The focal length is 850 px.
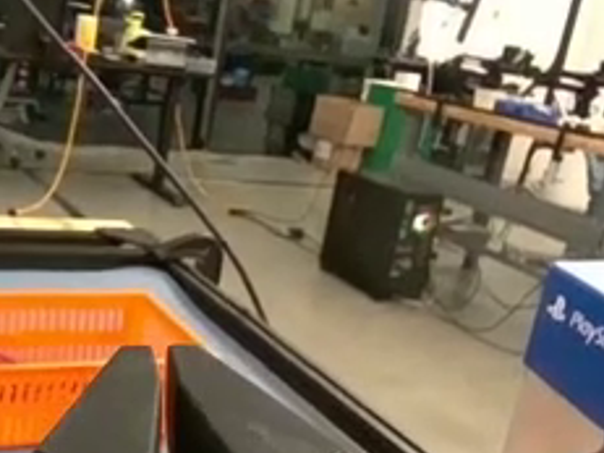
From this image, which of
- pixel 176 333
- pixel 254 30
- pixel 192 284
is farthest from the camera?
pixel 254 30

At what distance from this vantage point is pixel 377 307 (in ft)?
11.35

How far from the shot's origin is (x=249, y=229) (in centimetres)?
423.6

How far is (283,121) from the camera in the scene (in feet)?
17.35

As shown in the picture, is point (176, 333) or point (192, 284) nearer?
point (176, 333)

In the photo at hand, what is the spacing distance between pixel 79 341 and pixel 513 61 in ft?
11.04

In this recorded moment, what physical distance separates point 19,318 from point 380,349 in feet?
8.30

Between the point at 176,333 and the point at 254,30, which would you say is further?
the point at 254,30

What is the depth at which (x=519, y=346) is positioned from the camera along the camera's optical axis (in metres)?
3.31

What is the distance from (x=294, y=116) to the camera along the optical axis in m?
5.30

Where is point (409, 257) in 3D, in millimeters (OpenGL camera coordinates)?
(392, -123, -3539)

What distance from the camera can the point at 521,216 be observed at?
11.114 ft

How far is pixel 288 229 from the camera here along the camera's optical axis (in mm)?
4242

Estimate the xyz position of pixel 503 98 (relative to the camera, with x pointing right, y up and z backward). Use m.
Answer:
(0.753, 0.498, -3.653)

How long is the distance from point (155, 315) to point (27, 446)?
0.473ft

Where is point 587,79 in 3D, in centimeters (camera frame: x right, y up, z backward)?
(103.0, 54.6, -357.4)

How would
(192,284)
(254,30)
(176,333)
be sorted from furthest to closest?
1. (254,30)
2. (192,284)
3. (176,333)

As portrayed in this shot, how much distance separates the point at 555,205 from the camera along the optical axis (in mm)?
3331

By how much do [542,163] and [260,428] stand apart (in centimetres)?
389.8

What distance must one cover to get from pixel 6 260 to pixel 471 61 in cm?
329.3

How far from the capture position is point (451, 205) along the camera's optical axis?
377.5 centimetres

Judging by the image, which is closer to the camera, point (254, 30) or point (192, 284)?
point (192, 284)

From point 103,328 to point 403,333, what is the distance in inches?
106.11
